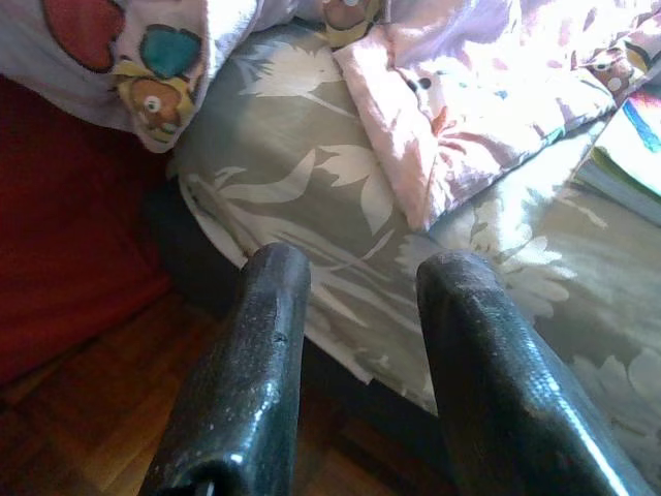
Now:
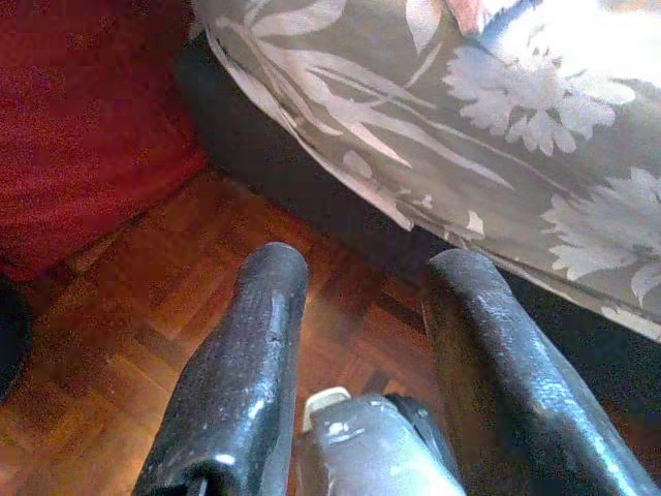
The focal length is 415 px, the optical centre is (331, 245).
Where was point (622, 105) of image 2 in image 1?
[558, 302]
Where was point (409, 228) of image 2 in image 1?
[367, 381]
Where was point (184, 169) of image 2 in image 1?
[144, 294]
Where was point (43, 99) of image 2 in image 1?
[5, 233]
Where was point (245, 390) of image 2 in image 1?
on the gripper
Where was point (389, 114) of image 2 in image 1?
[347, 278]
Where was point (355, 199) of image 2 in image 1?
[314, 345]
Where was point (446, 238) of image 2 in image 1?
[404, 394]
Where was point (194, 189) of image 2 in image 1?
[153, 314]
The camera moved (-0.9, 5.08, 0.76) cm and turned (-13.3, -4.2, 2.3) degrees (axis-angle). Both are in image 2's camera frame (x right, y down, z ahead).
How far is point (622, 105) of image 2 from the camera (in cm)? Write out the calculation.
Same point in image 1: (558, 302)
Lens distortion: small
With the camera's turn undone = (558, 302) rotated by (13.3, 4.2, -2.3) degrees = (599, 195)
Parallax in y = 195 - 105 = 90 px
Pixels from centre = 195 - 245 = -50 px
Depth = (focal length * move down - pixels from centre * move ahead) / parallax = (415 * 5.08 - (-50) * 0.76) / 90 = (2108.2 - (-38)) / 90 = 2146.2 / 90 = 23.8 cm
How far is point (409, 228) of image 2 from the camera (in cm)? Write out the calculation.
Same point in image 1: (367, 381)
Lens distortion: small
With the camera's turn undone = (367, 381) rotated by (13.3, 4.2, -2.3) degrees = (399, 279)
Parallax in y = 279 - 228 = 51 px
Pixels from centre = 279 - 245 = 34 px
Depth = (focal length * move down - pixels from centre * move ahead) / parallax = (415 * 5.08 - 34 * 0.76) / 51 = (2108.2 - 25.84) / 51 = 2082.36 / 51 = 40.8 cm
